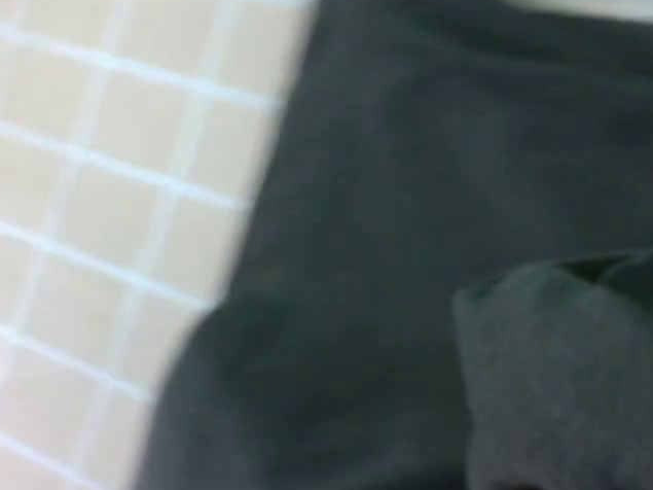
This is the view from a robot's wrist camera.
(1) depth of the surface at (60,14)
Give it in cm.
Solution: about 39.3 cm
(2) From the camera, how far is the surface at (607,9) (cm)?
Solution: about 30.4 cm
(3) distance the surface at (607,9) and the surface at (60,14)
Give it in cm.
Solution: about 22.0 cm
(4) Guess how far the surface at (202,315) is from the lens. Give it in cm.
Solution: about 33.7 cm
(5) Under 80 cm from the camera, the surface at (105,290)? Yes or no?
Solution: yes
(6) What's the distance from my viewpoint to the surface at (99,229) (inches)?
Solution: about 14.3 in
